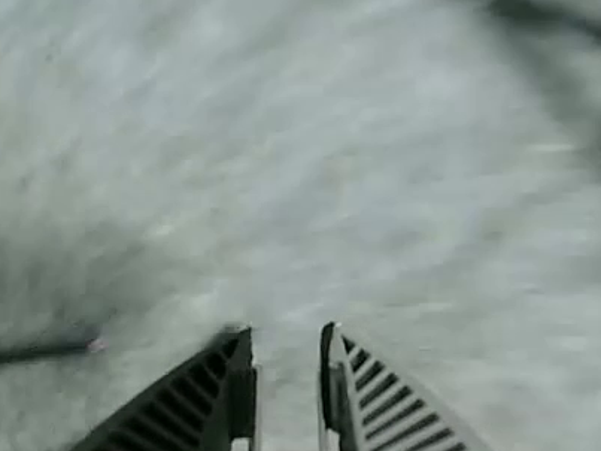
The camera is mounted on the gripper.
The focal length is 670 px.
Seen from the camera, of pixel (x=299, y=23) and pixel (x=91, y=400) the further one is pixel (x=91, y=400).
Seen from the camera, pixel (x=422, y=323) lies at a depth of 185 mm.
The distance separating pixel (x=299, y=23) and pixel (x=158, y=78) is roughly 39 mm.
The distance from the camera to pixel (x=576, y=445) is 191 mm.
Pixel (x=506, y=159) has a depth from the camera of 173 mm.
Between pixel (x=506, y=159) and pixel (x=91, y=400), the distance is 138 mm.
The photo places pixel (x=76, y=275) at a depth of 192 mm.
